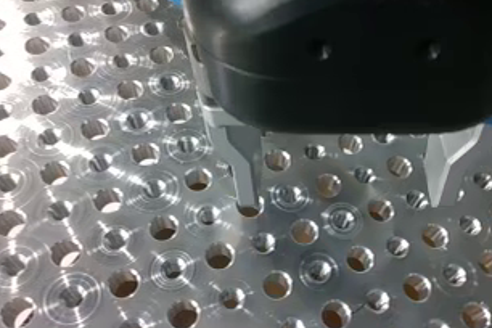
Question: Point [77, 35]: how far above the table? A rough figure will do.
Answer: About 0 cm

